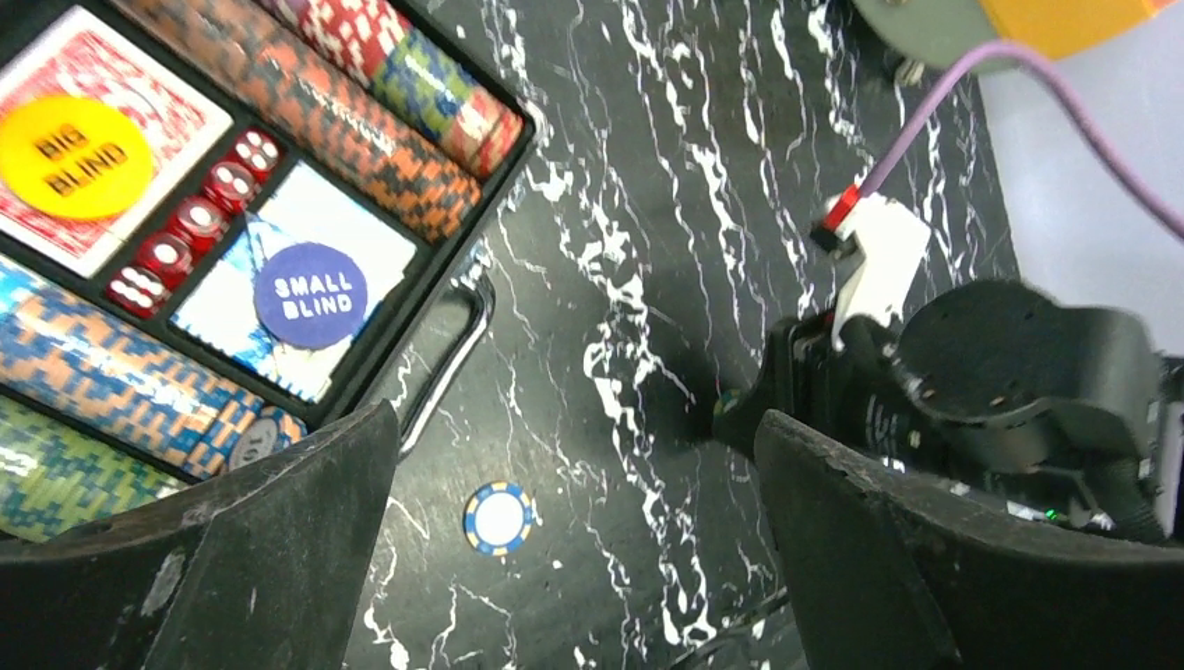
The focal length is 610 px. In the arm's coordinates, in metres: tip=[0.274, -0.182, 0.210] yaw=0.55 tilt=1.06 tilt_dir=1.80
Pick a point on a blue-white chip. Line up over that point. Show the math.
Blue-white chip: pixel (499, 510)
Spot straight below the gripper: (391, 405)
Error right in the image ≈ 0.061 m
Error up in the image ≈ -0.059 m
Image right, in the arm's axes = (cos(yaw), sin(yaw)) = (cos(0.55), sin(0.55)) = (0.853, 0.523)
Image up, in the arm's axes = (-sin(yaw), cos(yaw)) = (-0.523, 0.853)
Move = error right · image right + error up · image up = 0.061 · (0.853, 0.523) + (-0.059) · (-0.523, 0.853) = (0.083, -0.018) m
Target = tip + move = (0.274, -0.182) + (0.083, -0.018) = (0.357, -0.200) m
Length of the move = √(0.083² + (-0.018)²) = 0.085 m
Lined up to begin with (within 0.02 m)? 0.085 ≥ 0.02, so no
